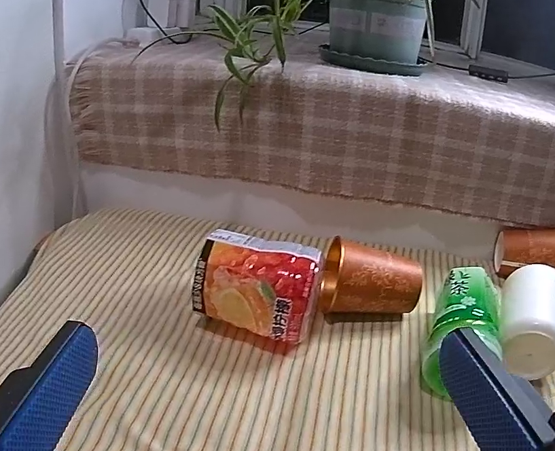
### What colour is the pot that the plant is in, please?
The plant pot is a greyish green.

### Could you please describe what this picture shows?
Several cups and drink or food containers lie on a striped cloth between two gripper fingers, with a potted plant on a ledge behind them.

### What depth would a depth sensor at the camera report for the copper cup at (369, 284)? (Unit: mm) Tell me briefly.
Close to 363 mm.

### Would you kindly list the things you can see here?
Fruit-printed container, copper-coloured cups, green bottle, white cup, potted plant, striped cloth, checked cloth, gripper fingers.

